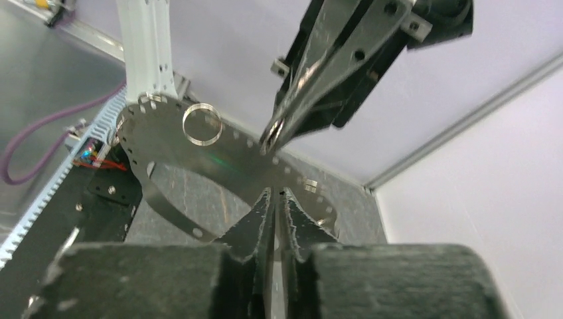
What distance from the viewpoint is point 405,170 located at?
3.203 ft

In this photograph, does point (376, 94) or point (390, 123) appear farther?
point (390, 123)

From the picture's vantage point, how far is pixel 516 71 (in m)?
0.730

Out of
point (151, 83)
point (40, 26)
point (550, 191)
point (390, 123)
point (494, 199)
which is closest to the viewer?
point (151, 83)

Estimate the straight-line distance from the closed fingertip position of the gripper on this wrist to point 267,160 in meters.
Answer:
0.031

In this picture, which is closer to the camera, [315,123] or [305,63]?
[305,63]

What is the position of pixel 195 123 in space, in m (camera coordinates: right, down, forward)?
(-0.051, -0.022, 0.171)

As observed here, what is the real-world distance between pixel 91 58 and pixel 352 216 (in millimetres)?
773

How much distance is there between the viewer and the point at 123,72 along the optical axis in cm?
64.5

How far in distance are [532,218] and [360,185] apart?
1.612 feet

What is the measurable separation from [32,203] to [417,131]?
926mm

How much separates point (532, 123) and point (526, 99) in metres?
0.075

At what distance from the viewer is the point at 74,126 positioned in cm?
50.3

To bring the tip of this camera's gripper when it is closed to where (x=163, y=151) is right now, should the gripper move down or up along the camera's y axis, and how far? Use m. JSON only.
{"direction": "up", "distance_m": 0.023}

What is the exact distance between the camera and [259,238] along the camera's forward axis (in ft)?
0.272

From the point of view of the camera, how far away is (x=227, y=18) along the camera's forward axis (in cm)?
65.6

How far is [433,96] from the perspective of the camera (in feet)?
2.594

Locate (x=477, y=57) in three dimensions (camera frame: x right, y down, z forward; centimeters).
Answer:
(49.1, -25.6, 70.6)

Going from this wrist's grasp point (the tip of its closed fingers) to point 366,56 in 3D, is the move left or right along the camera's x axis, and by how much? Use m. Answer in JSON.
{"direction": "right", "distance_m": 0.055}

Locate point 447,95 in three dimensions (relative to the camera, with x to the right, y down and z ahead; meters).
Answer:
(0.463, -0.180, 0.787)

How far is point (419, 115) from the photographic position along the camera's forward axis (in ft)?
2.753

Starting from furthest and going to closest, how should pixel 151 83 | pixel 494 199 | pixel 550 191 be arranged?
pixel 494 199, pixel 550 191, pixel 151 83

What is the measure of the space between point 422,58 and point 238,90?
0.483 meters

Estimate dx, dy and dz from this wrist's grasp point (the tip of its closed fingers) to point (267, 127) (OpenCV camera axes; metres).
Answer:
(-0.006, -0.036, 0.024)

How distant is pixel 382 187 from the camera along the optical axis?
3.387 ft

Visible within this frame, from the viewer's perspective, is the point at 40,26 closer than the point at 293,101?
No

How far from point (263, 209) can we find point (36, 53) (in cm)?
67.0
